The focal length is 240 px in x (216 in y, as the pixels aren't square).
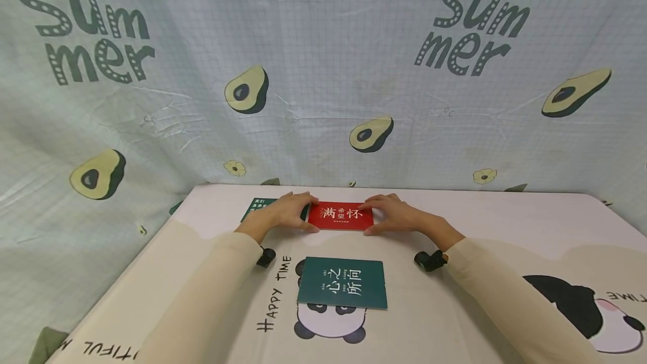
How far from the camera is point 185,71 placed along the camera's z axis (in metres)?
0.443

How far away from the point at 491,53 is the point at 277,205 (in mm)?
485

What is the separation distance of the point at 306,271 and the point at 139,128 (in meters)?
0.423

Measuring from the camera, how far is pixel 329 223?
1.724 ft

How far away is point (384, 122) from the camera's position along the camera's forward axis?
0.517 m

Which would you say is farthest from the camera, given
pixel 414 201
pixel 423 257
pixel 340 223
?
pixel 414 201

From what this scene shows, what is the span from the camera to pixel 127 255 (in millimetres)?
445

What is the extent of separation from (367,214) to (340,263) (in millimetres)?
145

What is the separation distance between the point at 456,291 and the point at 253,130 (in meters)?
0.510

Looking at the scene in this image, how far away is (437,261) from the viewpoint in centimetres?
40.5

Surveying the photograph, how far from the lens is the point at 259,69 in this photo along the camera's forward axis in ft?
1.496

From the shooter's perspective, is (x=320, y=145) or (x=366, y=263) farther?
(x=320, y=145)

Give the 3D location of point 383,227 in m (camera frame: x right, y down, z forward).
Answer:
(0.111, 0.095, 0.466)

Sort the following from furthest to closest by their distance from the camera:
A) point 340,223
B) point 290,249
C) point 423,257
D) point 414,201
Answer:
point 414,201
point 340,223
point 290,249
point 423,257

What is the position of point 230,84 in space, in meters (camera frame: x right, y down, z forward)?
(-0.183, -0.207, 0.463)

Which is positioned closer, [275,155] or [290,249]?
[290,249]

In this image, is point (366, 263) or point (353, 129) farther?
point (353, 129)

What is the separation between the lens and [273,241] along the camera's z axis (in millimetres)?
482

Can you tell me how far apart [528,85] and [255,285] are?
0.631 metres

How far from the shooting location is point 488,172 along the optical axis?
57.3cm

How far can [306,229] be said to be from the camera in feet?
1.606

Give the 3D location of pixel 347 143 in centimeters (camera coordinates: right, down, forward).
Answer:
(4.9, -10.0, 55.6)

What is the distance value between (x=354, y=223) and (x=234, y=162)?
1.088 feet
